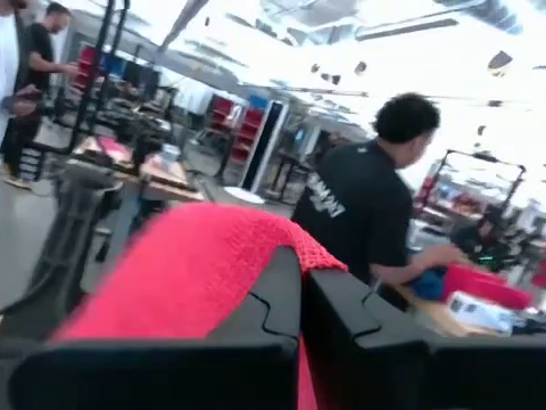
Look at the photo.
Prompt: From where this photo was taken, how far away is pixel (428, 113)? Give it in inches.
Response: Looks like 47.6 inches.

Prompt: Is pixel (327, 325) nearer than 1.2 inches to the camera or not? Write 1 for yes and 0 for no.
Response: 0

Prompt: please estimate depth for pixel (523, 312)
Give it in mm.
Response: Depth: 1170 millimetres.

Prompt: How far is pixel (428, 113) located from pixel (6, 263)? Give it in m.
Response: Roughly 2.609 metres.

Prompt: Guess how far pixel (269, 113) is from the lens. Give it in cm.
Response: Estimated at 357.4 centimetres.

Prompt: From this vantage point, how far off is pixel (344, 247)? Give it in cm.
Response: Approximately 124.6 centimetres.

